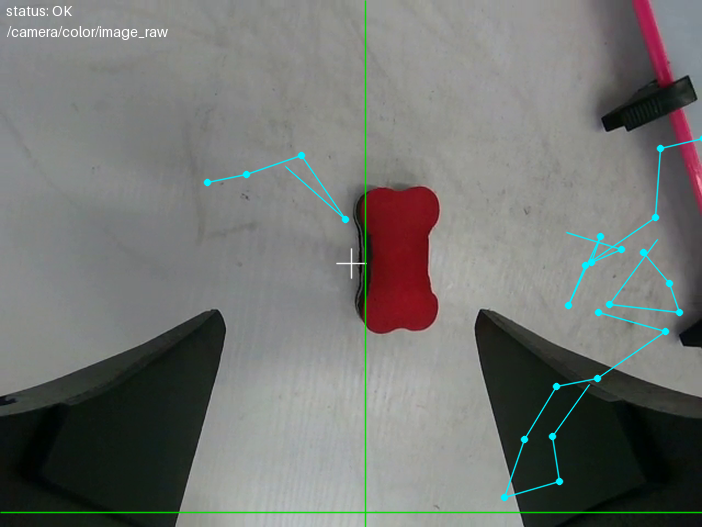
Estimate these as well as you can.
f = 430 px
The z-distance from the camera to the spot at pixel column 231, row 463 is two hundred thirty millimetres.
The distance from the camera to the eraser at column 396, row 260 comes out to two hundred ten millimetres.
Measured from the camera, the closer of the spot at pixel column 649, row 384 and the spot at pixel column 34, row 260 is the spot at pixel column 649, row 384.
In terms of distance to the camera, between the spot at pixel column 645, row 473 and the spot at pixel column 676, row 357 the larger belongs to the spot at pixel column 676, row 357.
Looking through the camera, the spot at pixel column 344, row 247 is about two hundred twenty-four millimetres away.
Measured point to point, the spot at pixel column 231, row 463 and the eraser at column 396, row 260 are one hundred forty millimetres apart.
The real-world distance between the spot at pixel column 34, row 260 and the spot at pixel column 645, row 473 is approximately two hundred thirty-eight millimetres.
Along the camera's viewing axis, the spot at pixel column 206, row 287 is two hundred fourteen millimetres out.
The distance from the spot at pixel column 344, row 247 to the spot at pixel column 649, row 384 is one hundred fifty-seven millimetres.
